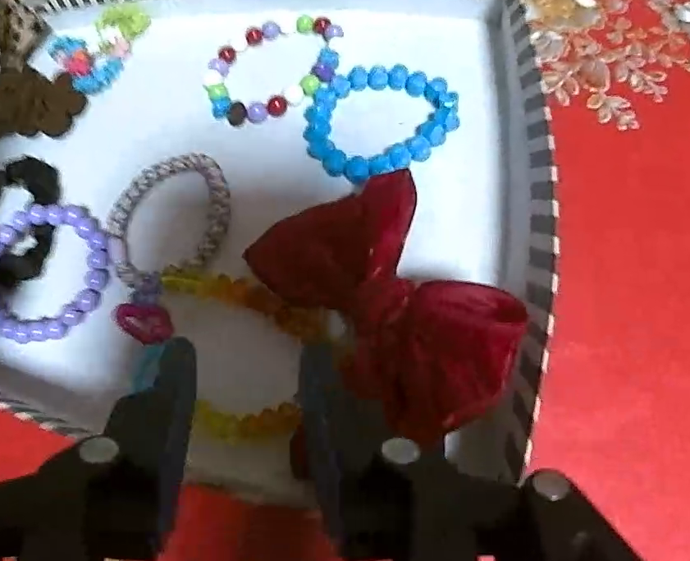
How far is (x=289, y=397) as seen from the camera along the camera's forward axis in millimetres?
170

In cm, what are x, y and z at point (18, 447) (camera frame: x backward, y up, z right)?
(-17.0, -7.5, -13.1)

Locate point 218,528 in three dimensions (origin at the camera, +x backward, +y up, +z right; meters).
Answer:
(-0.156, -0.088, -0.040)

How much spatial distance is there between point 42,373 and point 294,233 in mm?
121

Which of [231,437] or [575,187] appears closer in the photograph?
[231,437]

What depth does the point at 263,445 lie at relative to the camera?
0.163 meters

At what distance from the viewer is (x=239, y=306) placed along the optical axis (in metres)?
0.183

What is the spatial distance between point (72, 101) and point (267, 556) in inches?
9.10

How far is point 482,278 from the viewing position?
0.179 m

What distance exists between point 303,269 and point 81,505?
0.119 meters

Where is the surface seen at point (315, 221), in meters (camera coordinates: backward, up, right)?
(-0.180, 0.021, -0.011)

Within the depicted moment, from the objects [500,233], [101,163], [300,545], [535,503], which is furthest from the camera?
[101,163]

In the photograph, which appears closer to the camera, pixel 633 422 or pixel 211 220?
pixel 633 422

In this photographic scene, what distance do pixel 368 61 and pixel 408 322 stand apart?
13.4cm

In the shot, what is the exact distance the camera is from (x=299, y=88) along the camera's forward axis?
0.215m

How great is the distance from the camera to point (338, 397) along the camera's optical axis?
0.102m

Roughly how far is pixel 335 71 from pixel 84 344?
0.165 meters

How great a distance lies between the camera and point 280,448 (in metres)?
0.162

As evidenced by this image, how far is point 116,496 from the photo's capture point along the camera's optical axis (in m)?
0.073

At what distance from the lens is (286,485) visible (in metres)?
0.158

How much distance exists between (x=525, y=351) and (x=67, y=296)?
0.179m

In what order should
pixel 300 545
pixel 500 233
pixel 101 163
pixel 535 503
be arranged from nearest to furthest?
1. pixel 535 503
2. pixel 300 545
3. pixel 500 233
4. pixel 101 163

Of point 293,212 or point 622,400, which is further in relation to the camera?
point 293,212
